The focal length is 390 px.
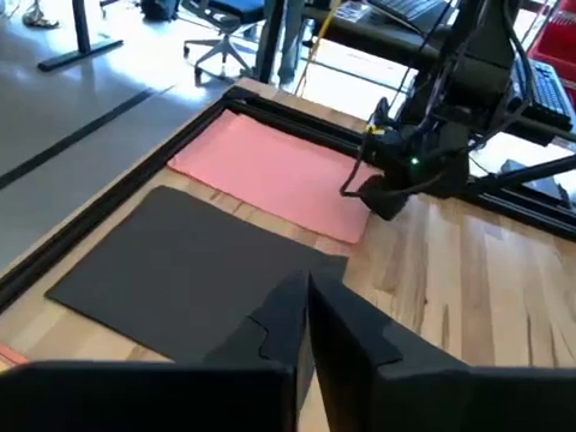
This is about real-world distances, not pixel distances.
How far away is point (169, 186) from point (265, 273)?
0.211 metres

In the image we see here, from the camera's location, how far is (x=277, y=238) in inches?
22.19

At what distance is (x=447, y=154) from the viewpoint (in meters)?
0.464

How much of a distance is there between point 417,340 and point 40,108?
2.553 metres

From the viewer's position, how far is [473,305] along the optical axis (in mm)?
556

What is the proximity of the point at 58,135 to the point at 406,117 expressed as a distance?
1.946 meters

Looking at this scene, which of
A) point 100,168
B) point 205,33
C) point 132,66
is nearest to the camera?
point 100,168

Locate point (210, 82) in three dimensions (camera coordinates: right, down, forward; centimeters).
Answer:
(-56.8, -97.8, 282.3)

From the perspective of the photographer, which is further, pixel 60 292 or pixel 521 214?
pixel 521 214

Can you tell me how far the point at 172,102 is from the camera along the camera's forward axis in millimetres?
2478

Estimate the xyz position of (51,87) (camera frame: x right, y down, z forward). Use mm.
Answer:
(-1438, -783, 2281)

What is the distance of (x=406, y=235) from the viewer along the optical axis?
2.080 ft

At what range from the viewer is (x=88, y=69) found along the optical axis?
2539 mm

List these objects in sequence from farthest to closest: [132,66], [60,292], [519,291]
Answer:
1. [132,66]
2. [519,291]
3. [60,292]

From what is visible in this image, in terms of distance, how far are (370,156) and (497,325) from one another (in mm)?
293

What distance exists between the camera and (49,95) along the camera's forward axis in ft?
7.274

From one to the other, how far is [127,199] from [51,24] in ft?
9.935

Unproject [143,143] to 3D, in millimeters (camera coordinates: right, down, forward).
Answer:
(-796, -399, 2102)

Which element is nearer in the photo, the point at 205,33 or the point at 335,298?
the point at 335,298

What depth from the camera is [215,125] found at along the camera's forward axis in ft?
2.464

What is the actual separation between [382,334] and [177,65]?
3.159 meters

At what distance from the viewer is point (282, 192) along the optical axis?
25.31 inches

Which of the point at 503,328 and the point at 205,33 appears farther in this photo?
the point at 205,33
